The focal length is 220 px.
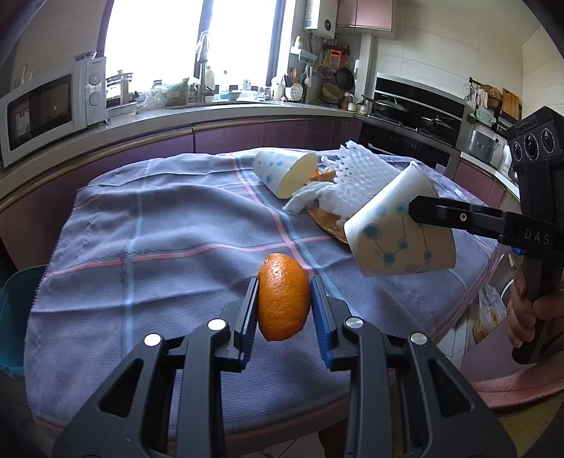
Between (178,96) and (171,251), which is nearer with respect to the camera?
(171,251)

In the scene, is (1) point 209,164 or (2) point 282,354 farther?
(1) point 209,164

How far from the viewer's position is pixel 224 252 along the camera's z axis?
0.195 metres

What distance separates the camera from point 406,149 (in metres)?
1.389

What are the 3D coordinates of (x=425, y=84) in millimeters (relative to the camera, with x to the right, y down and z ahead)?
(1299, -1325, 1361)

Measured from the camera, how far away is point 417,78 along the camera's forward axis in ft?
4.529

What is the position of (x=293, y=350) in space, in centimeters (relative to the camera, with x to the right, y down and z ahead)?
(0.6, 8.4, 13.1)

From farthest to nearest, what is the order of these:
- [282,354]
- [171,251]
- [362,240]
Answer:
[171,251] → [362,240] → [282,354]

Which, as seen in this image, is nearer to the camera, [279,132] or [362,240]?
[362,240]

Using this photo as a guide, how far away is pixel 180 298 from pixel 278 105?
1.024 m

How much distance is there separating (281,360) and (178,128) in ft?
2.271

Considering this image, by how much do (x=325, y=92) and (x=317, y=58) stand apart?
0.377 m

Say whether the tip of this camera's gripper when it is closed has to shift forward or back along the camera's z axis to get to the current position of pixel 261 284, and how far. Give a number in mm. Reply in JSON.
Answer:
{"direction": "back", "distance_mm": 23}

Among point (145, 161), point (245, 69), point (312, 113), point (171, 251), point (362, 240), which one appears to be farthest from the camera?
point (245, 69)

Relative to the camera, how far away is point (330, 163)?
0.367 m

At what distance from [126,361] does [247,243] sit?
0.177 m

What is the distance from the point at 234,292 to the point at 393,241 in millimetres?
129

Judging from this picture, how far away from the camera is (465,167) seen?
1.101 meters

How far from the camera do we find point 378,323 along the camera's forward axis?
15.1 centimetres

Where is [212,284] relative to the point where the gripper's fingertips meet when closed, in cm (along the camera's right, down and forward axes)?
(-6.0, 1.3, 4.0)

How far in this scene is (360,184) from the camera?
0.787 feet

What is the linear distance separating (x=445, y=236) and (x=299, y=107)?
1.069 m

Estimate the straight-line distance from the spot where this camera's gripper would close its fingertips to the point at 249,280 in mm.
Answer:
56

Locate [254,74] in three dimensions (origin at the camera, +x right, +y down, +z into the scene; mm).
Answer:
(-247, -1237, 1429)

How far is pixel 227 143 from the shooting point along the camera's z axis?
0.751 meters

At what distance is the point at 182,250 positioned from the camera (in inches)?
7.53

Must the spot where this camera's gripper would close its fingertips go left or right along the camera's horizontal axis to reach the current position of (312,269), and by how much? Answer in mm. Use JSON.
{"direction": "right", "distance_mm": 26}
